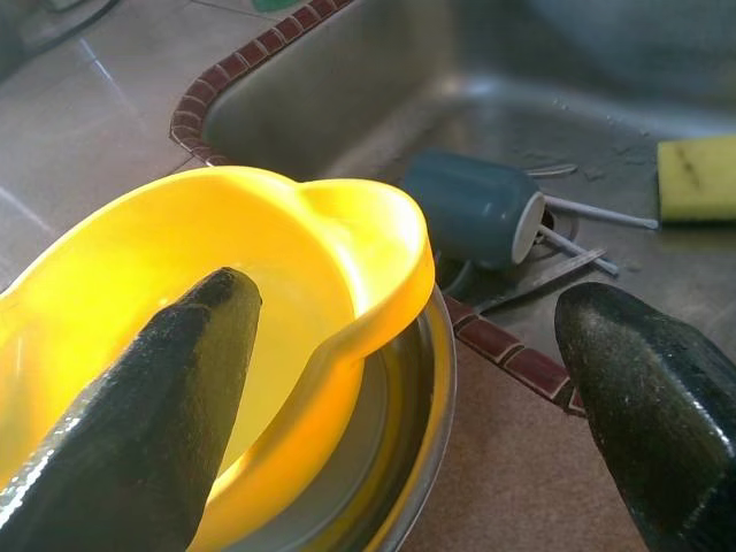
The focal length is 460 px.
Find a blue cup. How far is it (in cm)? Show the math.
Location: (476, 212)
Edges: (454, 258), (481, 161)
Apparent size = sqrt((481 - 454)^2 + (258 - 161)^2) = 101 px
Actual size ≈ 7.5 cm
Distance = focal length * actual size / apparent size = 460 * 7.5 / 101 = 34.2 cm
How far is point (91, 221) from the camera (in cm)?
14.5
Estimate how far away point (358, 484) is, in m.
0.125
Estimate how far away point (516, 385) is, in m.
0.145
